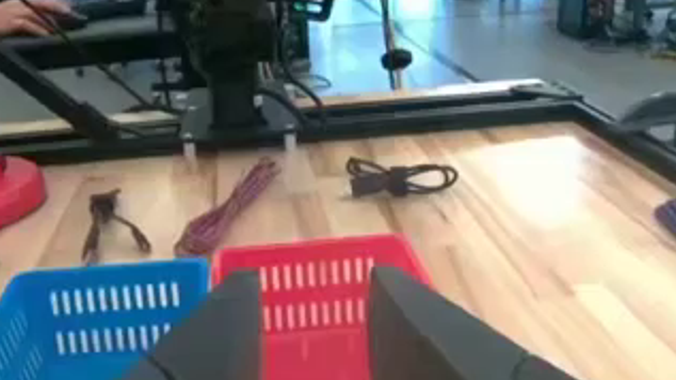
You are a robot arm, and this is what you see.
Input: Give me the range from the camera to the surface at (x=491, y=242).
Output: 20.7in
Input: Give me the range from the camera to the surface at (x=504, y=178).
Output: 25.1in
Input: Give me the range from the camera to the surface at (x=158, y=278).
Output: 15.2in
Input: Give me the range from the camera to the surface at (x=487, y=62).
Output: 159.5in
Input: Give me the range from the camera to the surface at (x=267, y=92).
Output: 30.3in
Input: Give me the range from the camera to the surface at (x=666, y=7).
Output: 173.4in
